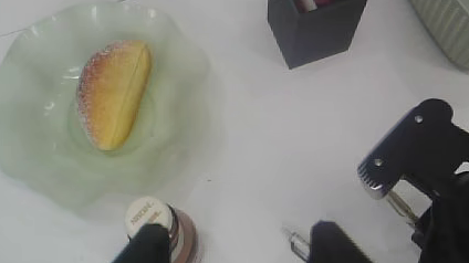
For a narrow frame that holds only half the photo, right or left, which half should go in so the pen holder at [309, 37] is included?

right

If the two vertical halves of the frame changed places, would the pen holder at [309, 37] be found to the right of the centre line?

no

